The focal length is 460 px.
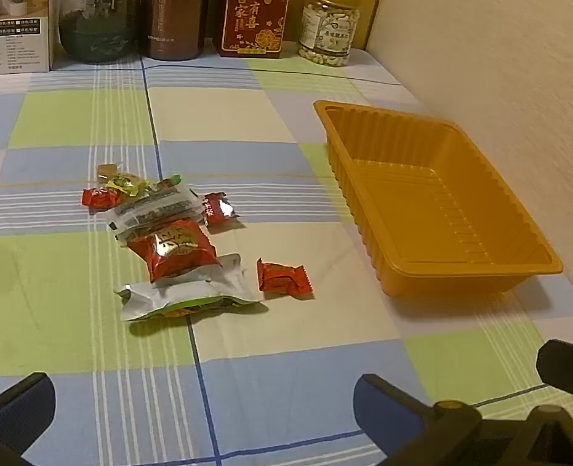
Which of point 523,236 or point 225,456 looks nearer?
point 225,456

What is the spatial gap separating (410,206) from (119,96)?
1.314ft

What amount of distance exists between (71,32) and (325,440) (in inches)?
25.47

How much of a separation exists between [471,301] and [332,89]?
0.42m

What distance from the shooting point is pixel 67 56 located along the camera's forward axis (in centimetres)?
64.5

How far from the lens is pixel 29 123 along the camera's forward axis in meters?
0.49

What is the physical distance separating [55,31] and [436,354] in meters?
0.67

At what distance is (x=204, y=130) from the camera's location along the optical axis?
55.1 cm

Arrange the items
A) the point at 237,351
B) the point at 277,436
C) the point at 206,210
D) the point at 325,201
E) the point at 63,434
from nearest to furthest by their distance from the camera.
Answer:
1. the point at 63,434
2. the point at 277,436
3. the point at 237,351
4. the point at 206,210
5. the point at 325,201

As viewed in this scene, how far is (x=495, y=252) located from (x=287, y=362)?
0.28 metres

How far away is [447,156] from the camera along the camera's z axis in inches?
22.71

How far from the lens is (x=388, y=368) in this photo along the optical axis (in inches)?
13.95

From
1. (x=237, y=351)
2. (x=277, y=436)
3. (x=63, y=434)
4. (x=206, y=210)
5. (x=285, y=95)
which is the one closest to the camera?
(x=63, y=434)

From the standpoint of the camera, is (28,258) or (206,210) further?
(206,210)

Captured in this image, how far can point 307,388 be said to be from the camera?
32.5cm

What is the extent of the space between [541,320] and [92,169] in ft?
1.67

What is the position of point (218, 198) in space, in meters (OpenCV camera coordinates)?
(-0.064, -0.033, 0.434)

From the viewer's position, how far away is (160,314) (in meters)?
0.33

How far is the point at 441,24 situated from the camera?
0.69 meters

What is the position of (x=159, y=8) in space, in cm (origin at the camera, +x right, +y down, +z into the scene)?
(-18.0, -34.8, 63.1)

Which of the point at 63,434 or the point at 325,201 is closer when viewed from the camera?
the point at 63,434

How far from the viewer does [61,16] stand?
1.937 feet

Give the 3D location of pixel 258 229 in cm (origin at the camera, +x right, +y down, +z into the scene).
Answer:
(-2.7, -0.4, 44.0)
